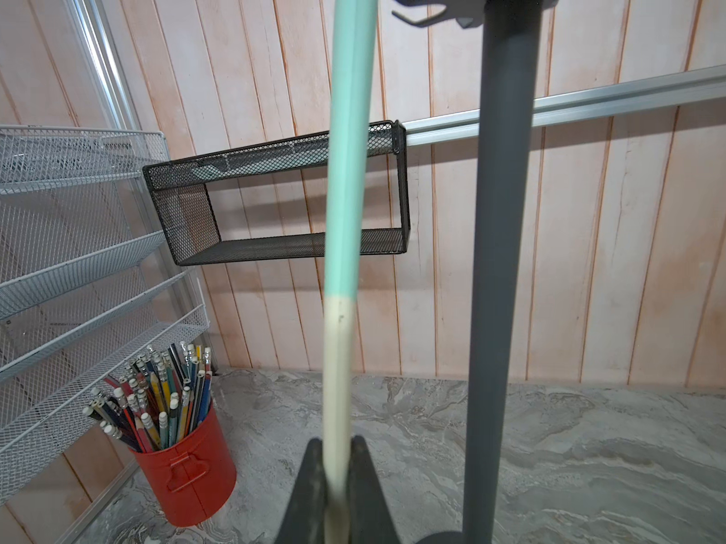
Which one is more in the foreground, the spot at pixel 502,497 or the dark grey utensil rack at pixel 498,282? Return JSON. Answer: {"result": "dark grey utensil rack at pixel 498,282"}
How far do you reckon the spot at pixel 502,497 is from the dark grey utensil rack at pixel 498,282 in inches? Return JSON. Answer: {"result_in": 13.9}
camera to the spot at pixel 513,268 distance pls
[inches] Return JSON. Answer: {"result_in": 4.1}
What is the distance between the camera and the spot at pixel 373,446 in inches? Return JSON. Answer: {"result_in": 16.4}
